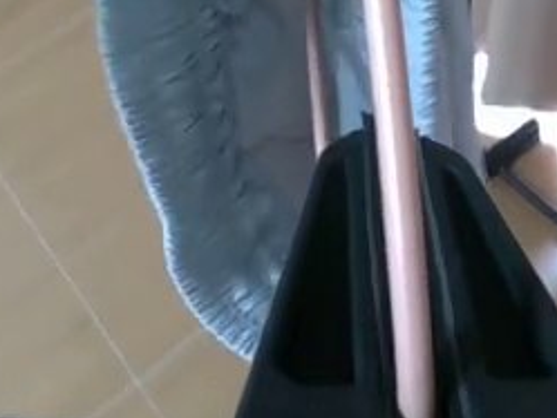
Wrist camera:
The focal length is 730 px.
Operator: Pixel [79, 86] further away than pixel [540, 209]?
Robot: Yep.
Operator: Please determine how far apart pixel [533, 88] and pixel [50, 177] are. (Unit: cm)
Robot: 89
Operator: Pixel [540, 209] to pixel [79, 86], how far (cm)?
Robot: 93
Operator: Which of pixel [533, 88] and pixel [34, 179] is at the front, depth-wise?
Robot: pixel [533, 88]
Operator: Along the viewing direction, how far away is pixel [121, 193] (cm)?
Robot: 135
